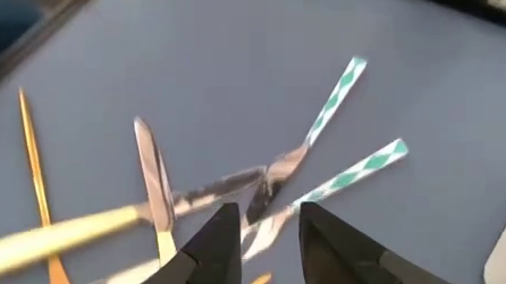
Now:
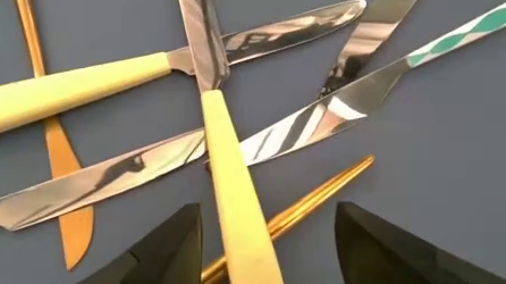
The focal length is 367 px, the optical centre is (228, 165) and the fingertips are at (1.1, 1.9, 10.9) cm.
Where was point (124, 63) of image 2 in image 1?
[104, 214]
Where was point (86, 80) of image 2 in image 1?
[79, 229]
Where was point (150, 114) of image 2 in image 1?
[122, 249]
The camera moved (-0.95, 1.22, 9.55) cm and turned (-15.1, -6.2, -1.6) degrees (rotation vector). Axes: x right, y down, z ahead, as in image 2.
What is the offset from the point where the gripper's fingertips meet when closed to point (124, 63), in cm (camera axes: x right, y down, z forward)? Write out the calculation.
In image 1: (104, 214)
Lens distortion: small
Corrected for the turn = (104, 214) rotated by (15.1, 6.2, 1.6) degrees = (147, 114)
Shift in y = 114 − 63 = 51 px
Pixels from centre = 114 − 165 = -51 px
Depth = (focal length × move down − pixels from centre × move ahead) ÷ shift = (367 × 1.22 − (-51) × 9.55) ÷ 51 = (447.74 − (-487.05)) ÷ 51 = 934.79 ÷ 51 = 18.3 cm
Right of the camera = (x − centre x) × depth ÷ focal length = (124 − 228) × 18.3 ÷ 367 = -5.2 cm
Down from the camera = (y − centre y) × depth ÷ focal length = (63 − 165) × 18.3 ÷ 367 = -5.1 cm
Offset = (right, down, depth) − fingertips = (-5.2, -5.1, 18.3) − (1.1, 1.9, 10.9) = (-6.3, -7.0, 7.4) cm
Between the fingers? no
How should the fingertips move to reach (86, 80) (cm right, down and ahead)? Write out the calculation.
In image 1: (79, 229)
Lens distortion: small
Corrected for the turn = (79, 229) rotated by (15.1, 6.2, 1.6) degrees = (124, 127)
Shift in y = 127 − 80 = 47 px
Pixels from centre = 127 − 165 = -38 px
Depth = (focal length × move down − pixels from centre × move ahead) ÷ shift = (367 × 1.22 − (-38) × 9.55) ÷ 47 = (447.74 − (-362.9)) ÷ 47 = 810.64 ÷ 47 = 17.2 cm
Right of the camera = (x − centre x) × depth ÷ focal length = (86 − 228) × 17.2 ÷ 367 = -6.7 cm
Down from the camera = (y − centre y) × depth ÷ focal length = (80 − 165) × 17.2 ÷ 367 = -4.0 cm
Offset = (right, down, depth) − fingertips = (-6.7, -4.0, 17.2) − (1.1, 1.9, 10.9) = (-7.8, -5.9, 6.3) cm
Between the fingers? no
